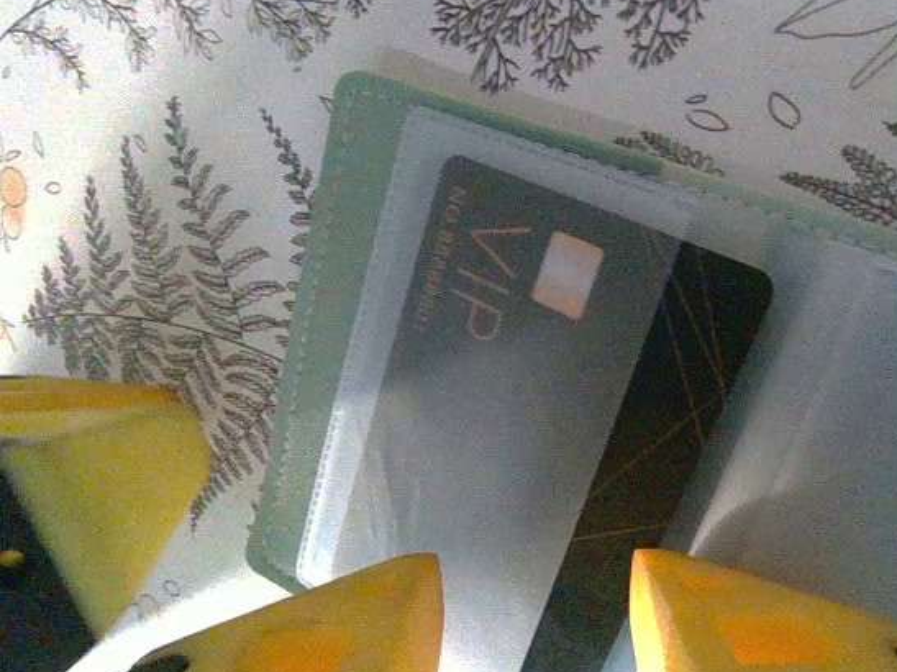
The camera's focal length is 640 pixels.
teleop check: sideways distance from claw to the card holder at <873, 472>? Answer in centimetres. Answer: 4.6 cm to the right
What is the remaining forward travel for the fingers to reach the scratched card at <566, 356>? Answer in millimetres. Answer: around 22 mm
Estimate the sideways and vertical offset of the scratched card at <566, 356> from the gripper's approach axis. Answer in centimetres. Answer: 0.5 cm to the right, 2.6 cm up
